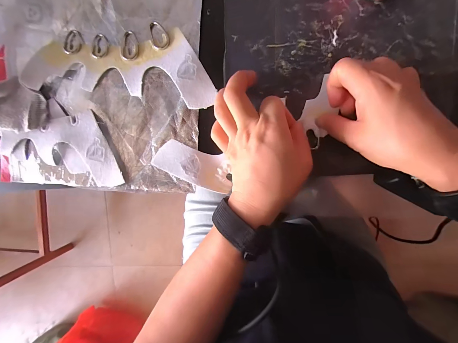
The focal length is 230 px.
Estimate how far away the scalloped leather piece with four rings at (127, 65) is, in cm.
25.7
